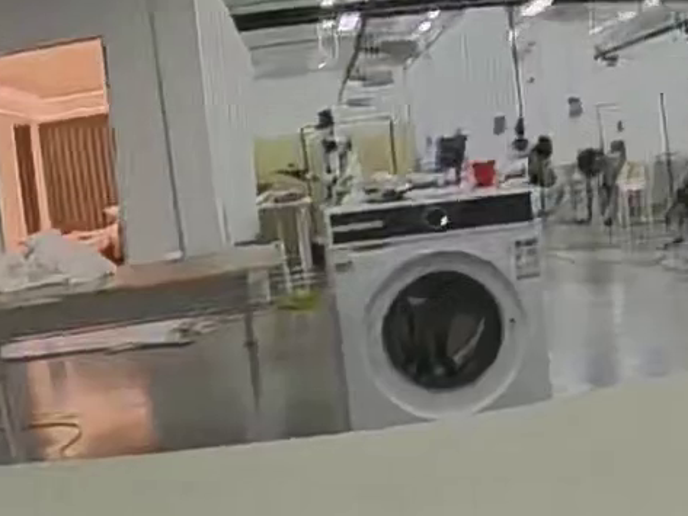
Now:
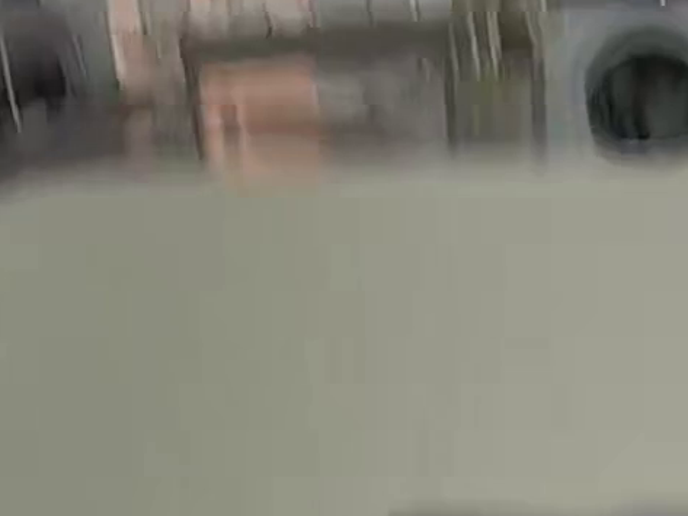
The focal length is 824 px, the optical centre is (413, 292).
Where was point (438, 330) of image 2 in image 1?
out of view
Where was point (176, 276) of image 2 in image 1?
out of view
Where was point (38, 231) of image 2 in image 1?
out of view
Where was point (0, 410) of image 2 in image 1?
out of view
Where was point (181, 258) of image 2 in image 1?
out of view
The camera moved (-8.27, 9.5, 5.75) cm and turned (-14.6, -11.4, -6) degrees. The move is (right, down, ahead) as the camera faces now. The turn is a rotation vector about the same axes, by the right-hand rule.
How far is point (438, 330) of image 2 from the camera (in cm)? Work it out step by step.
Same point in image 1: out of view, so can't triangulate
Depth by eye ≈ 66.9 cm
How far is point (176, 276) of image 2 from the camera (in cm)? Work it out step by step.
Same point in image 1: out of view, so can't triangulate
Depth by eye ≈ 82.0 cm
